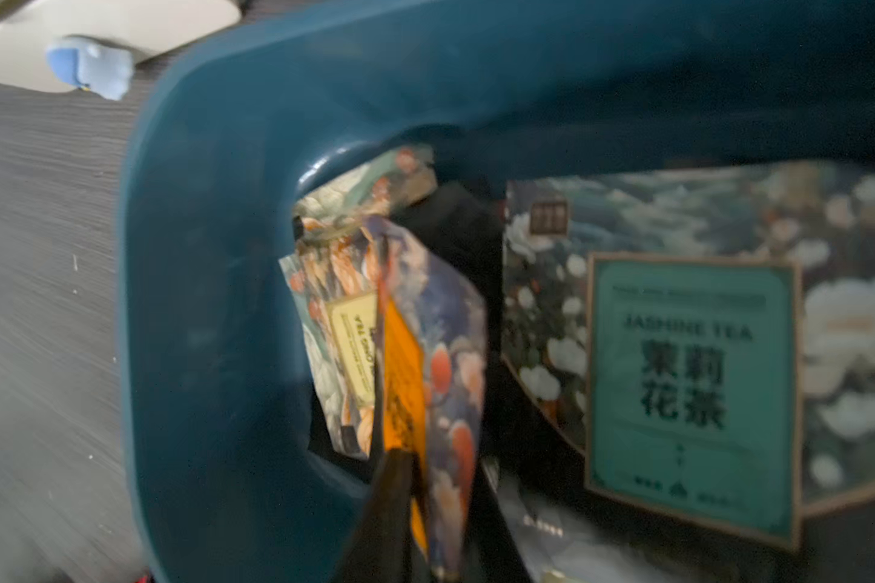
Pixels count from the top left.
The green jasmine sachet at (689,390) is positioned to the gripper's right.
Per the wrist feed, pointing the jaws at the green jasmine sachet needs a move up.
